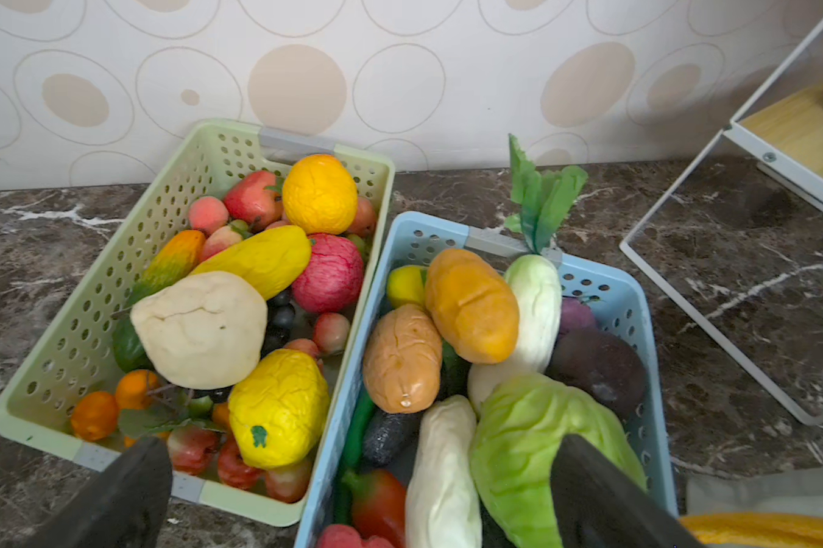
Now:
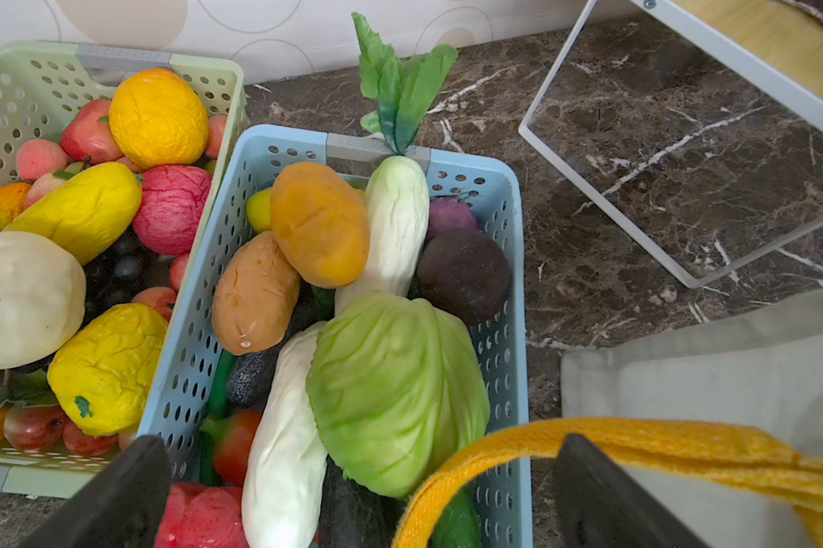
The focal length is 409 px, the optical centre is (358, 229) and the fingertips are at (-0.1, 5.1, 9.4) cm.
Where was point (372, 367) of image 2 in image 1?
[556, 438]
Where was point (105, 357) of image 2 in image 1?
[287, 393]
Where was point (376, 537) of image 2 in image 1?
out of view
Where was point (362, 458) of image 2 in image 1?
[545, 525]
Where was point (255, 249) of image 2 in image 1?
[409, 319]
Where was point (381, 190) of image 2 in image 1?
[523, 283]
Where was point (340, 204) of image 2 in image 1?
[502, 290]
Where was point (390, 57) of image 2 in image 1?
[533, 171]
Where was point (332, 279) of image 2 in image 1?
[491, 355]
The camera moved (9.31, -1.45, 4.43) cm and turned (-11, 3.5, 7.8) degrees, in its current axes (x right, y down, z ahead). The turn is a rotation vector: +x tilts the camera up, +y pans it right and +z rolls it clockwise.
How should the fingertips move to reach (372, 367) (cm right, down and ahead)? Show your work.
In image 1: (556, 438)
Lens distortion: small
Without the rotation = (556, 438) rotated by (11, -3.5, -7.8) degrees = (533, 319)
Parallax in x = 533 - 372 = 161 px
Pixels from centre = 533 - 358 = 175 px
Depth = (focal length · move right - pixels from centre · move ahead) / parallax = (409 · 9.31 - 175 · 4.43) / 161 = (3807.79 - 775.25) / 161 = 3032.54 / 161 = 18.8 cm
Right of the camera ≈ 0.7 cm
Down from the camera ≈ 6.0 cm
Offset = (right, down, depth) - fingertips = (0.7, 6.0, 18.8) - (-0.1, 5.1, 9.4) = (0.8, 0.9, 9.4) cm
Would closing now pinch that exact spot? no
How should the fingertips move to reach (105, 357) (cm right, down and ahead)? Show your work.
In image 1: (287, 393)
Lens distortion: small
Without the rotation = (287, 393) rotated by (11, -3.5, -7.8) degrees = (283, 318)
Parallax in x = 283 - 105 = 178 px
Pixels from centre = 283 - 358 = -75 px
Depth = (focal length · move right - pixels from centre · move ahead) / parallax = (409 · 9.31 - (-75) · 4.43) / 178 = (3807.79 - (-332.25)) / 178 = 4140.04 / 178 = 23.3 cm
Right of the camera ≈ -14.4 cm
Down from the camera ≈ 6.8 cm
Offset = (right, down, depth) - fingertips = (-14.4, 6.8, 23.3) - (-0.1, 5.1, 9.4) = (-14.3, 1.7, 13.9) cm
Would closing now pinch that exact spot? no
